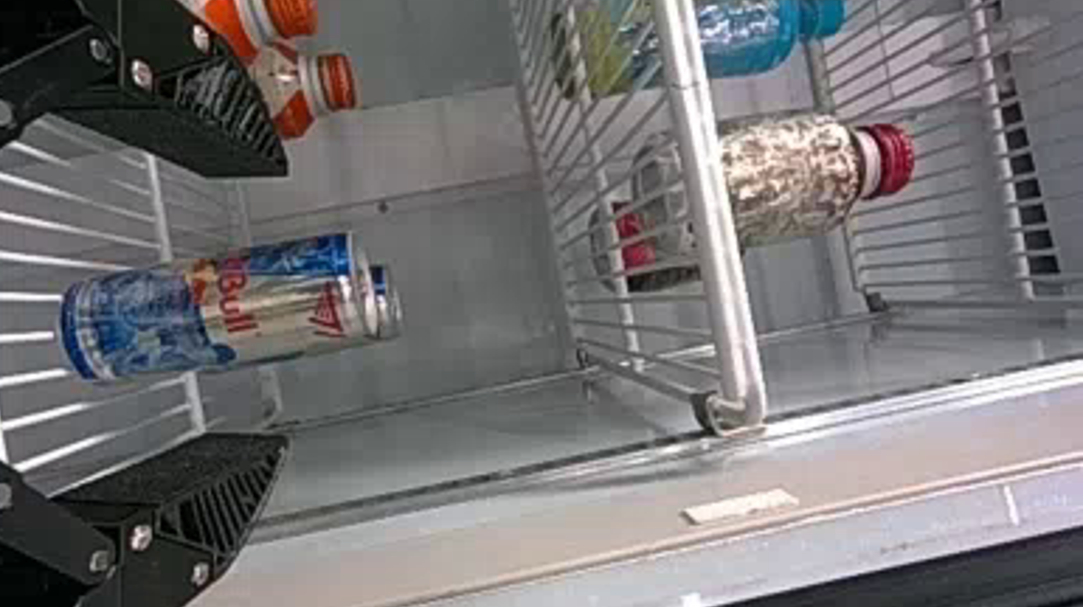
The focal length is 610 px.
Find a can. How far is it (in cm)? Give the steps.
Location: (274, 302)
Opposite edges: (64, 341), (368, 285)
Apparent size = √((368 − 64)² + (341 − 285)²) = 309 px
Physical size ≈ 13.6 cm
Depth = focal length × physical size ÷ apparent size = 610 × 13.6 ÷ 309 = 26.8 cm
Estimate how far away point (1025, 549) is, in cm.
14.2
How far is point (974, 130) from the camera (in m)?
0.595
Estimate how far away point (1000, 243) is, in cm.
58.3
